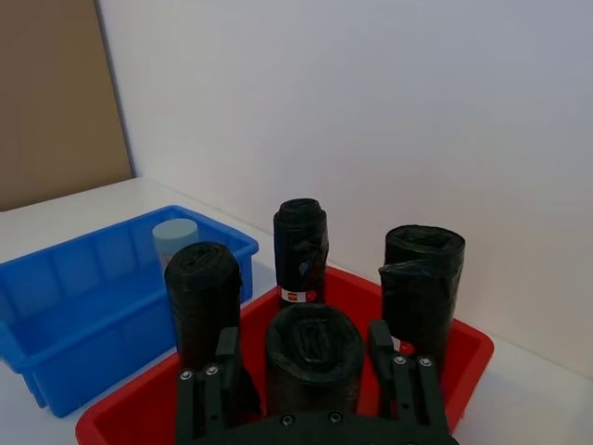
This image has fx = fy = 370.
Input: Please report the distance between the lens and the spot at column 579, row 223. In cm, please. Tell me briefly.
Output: 29.2 centimetres, roughly.
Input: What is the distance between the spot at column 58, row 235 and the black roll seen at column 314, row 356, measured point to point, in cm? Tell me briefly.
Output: Close to 57.7 centimetres.
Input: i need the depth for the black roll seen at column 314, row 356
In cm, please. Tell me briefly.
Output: 14.6 centimetres, roughly.
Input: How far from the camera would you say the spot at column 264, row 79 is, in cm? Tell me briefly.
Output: It's 47.0 centimetres away.
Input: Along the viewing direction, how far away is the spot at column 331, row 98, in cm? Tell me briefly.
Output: I'd estimate 41.3 centimetres.
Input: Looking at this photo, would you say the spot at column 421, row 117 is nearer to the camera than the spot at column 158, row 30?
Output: yes
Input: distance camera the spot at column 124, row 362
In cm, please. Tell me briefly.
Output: It's about 32.4 centimetres away.
